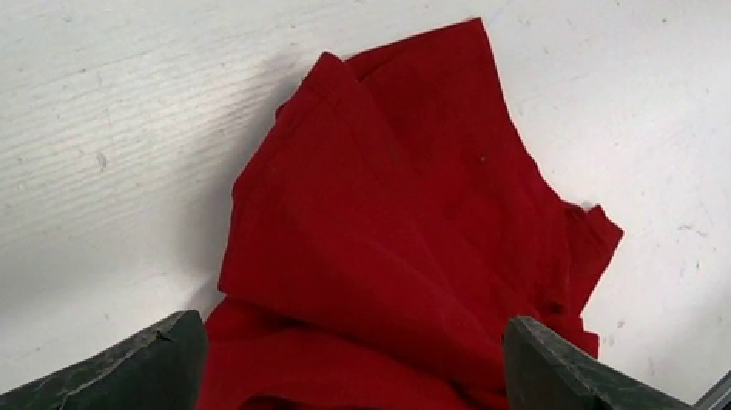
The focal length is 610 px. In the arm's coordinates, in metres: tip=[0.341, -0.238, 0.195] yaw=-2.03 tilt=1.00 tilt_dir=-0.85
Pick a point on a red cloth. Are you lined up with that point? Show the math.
Red cloth: at (400, 224)
Spot straight below the gripper: (188, 295)
Offset right in the image ≈ 0.085 m
Offset up in the image ≈ 0.035 m
Image right, in the arm's axes = (cos(yaw), sin(yaw)) = (cos(-2.03), sin(-2.03)) = (-0.443, -0.896)
Image up, in the arm's axes = (-sin(yaw), cos(yaw)) = (0.896, -0.443)
Move = offset right · image right + offset up · image up = 0.085 · (-0.443, -0.896) + 0.035 · (0.896, -0.443) = (-0.006, -0.092) m
Goal = tip + move = (0.341, -0.238) + (-0.006, -0.092) = (0.335, -0.330) m
Distance to move = √((-0.006)² + (-0.092)²) = 0.092 m
Lined up (within 0.02 m)? 0.092 ≥ 0.02, so no
